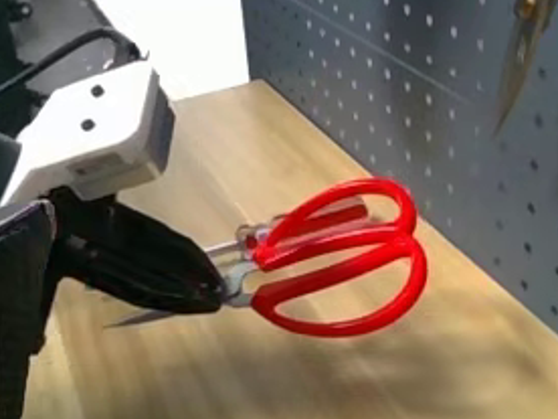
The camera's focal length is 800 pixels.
If I drew a straight line from the point at (x=425, y=7) to the point at (x=508, y=357), how long would it be (centimetres)?
20.1
Which is farther out, the point at (x=508, y=357) or the point at (x=57, y=258)?
point at (x=508, y=357)
Given the point at (x=425, y=7) and the point at (x=377, y=150), return the one farther from the camera.
point at (x=377, y=150)
How far is the point at (x=63, y=254) from where the picture was taken (centimetres)?
33.0
Along the viewing direction, how far away is the point at (x=522, y=260) (centimetres)?
45.2
